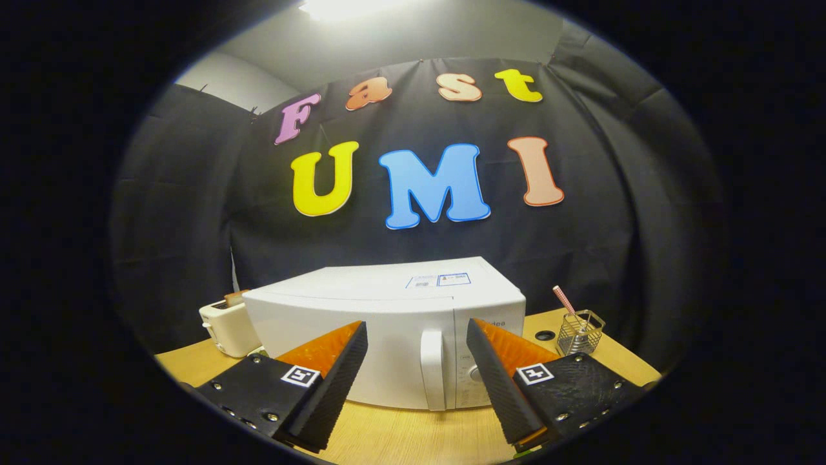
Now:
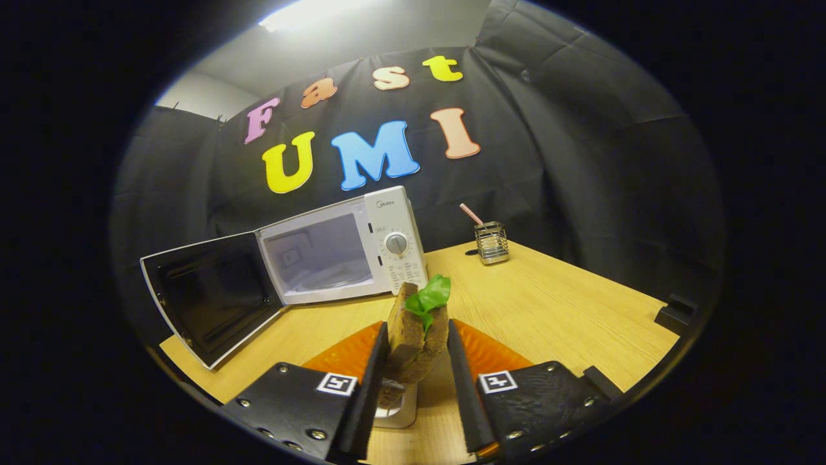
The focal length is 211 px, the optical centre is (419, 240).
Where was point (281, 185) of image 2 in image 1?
[309, 206]
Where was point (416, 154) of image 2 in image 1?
[487, 194]
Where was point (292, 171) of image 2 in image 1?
[325, 190]
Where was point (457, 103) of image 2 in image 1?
[539, 132]
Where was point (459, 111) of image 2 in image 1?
[542, 142]
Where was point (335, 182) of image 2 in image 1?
[379, 215]
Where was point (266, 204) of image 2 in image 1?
[289, 224]
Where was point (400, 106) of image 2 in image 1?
[470, 125]
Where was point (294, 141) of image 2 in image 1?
[332, 150]
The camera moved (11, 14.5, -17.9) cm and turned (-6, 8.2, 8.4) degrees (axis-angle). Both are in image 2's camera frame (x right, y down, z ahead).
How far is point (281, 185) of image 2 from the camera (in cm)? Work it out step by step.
Same point in image 1: (309, 206)
Lens distortion: too large to triangulate
Estimated depth ≈ 81.1 cm
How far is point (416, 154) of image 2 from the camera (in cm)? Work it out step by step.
Same point in image 1: (487, 194)
Lens distortion: too large to triangulate
Estimated depth ≈ 79.5 cm
